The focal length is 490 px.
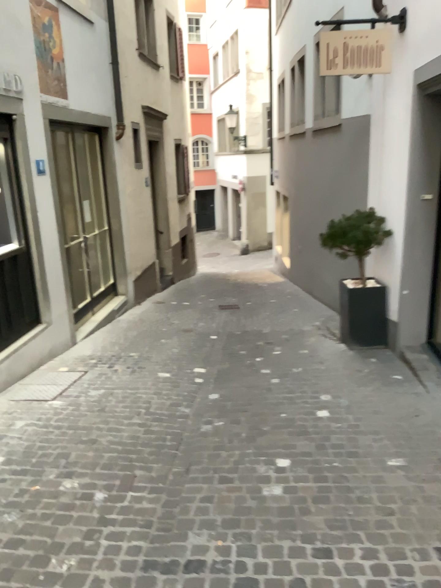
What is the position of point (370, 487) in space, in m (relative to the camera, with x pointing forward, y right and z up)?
(2.66, 0.80, -1.05)

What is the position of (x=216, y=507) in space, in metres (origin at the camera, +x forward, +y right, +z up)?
(2.57, -0.03, -1.12)

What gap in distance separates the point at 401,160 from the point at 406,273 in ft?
3.51

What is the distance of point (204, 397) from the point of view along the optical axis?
4129mm

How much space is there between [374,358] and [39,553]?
3.65 metres

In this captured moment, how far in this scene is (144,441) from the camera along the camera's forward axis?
334 cm

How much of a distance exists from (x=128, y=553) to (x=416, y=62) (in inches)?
169

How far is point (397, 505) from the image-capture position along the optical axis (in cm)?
248

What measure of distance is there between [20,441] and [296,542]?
80.1 inches

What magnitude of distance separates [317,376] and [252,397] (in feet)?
2.49

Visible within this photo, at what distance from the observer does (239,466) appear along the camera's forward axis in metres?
2.97

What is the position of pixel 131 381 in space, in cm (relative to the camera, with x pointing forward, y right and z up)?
(452, -83, -82)

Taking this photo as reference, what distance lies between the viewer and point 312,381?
4406 millimetres

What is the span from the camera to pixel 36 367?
4.99 m

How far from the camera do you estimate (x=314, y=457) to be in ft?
9.93

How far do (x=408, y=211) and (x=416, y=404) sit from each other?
1822 mm

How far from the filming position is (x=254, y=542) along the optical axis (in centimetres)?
228

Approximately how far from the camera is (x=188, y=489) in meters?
2.75
